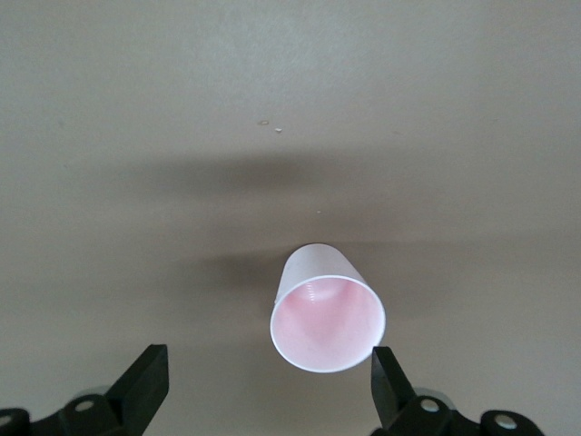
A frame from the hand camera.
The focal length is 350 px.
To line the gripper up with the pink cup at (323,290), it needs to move 3.7 cm to the right.
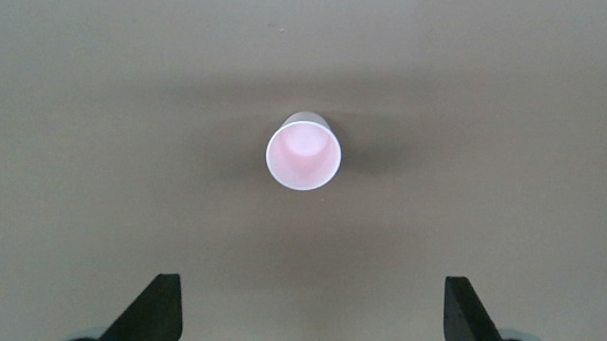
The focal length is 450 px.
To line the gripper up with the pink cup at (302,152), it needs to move 4.0 cm to the left.
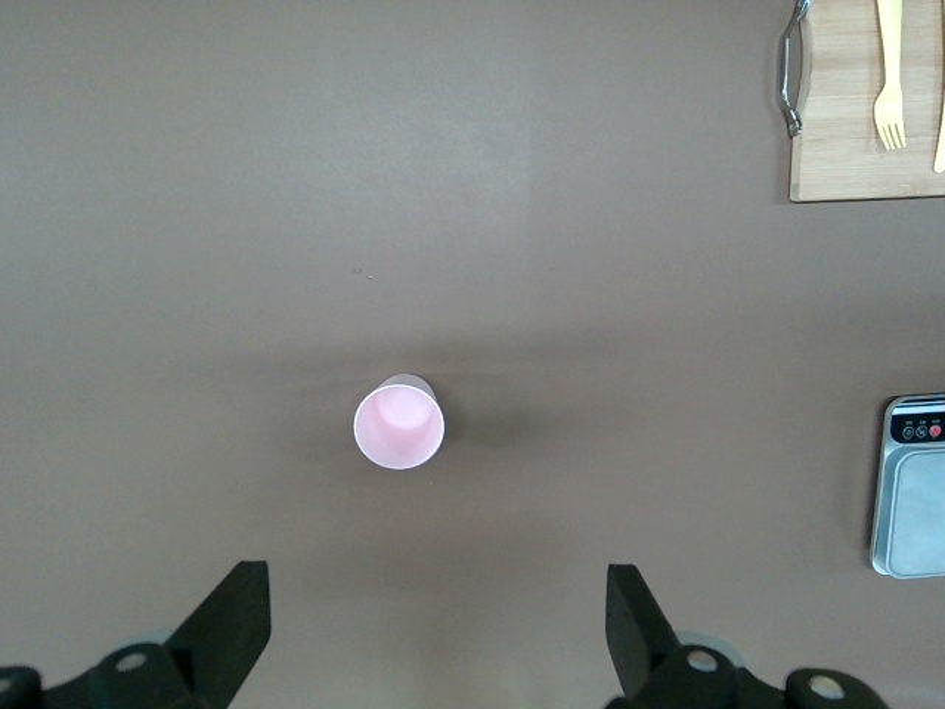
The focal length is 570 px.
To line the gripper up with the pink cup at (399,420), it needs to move 6.7 cm to the left.
